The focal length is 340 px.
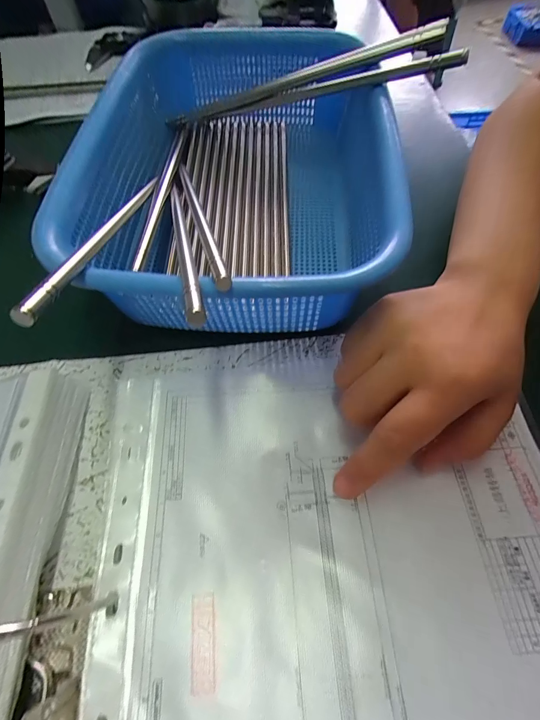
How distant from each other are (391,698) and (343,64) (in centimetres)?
38.2

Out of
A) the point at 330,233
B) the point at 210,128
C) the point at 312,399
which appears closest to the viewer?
the point at 312,399

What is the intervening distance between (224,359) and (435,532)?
0.17m

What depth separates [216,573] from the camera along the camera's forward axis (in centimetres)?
16.2

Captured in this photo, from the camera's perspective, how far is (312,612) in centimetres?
15.5

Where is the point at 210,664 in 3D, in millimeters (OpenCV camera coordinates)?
(-26, 132, 146)

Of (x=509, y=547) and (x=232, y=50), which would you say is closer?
(x=509, y=547)

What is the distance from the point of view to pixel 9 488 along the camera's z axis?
0.505 ft

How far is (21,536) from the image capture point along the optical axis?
0.15 metres

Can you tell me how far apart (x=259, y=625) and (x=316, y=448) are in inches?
3.38

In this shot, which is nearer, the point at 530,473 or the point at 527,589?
the point at 527,589

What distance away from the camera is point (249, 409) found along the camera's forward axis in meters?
0.20

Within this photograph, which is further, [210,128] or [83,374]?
[210,128]

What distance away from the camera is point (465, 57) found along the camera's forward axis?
206 mm

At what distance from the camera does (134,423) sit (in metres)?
0.19

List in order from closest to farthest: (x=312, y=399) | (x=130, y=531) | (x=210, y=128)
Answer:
(x=130, y=531) → (x=312, y=399) → (x=210, y=128)

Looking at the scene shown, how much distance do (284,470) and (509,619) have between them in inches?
4.68

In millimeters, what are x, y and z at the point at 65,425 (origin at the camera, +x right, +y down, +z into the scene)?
(-114, 37, 187)

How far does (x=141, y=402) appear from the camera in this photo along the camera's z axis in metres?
0.20

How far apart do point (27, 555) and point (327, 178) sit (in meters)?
0.34

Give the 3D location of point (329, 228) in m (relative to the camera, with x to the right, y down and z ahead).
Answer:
(0.050, -0.110, 0.281)

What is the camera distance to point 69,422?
19.0cm

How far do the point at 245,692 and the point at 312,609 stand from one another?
0.04 metres
